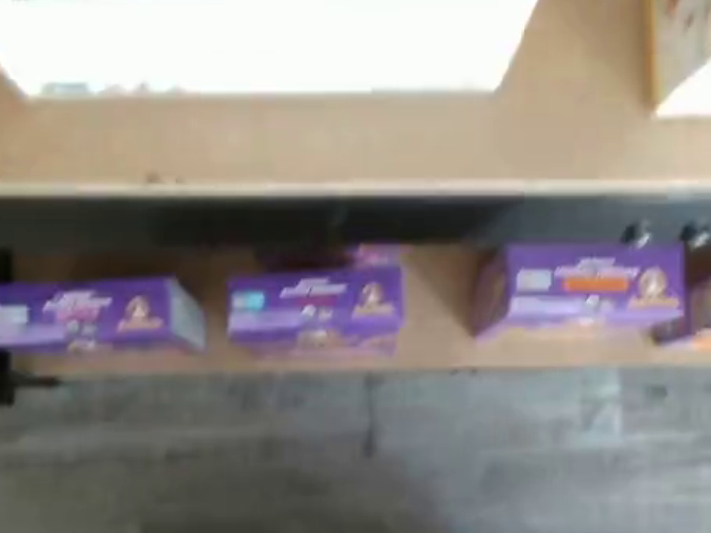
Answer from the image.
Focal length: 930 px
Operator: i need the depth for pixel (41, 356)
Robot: 94.1 cm.
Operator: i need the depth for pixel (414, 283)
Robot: 94.1 cm.
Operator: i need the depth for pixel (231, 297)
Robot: 73.1 cm.
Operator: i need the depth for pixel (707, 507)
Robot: 96.7 cm.
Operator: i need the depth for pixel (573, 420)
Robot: 98.5 cm.
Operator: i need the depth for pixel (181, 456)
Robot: 98.2 cm.
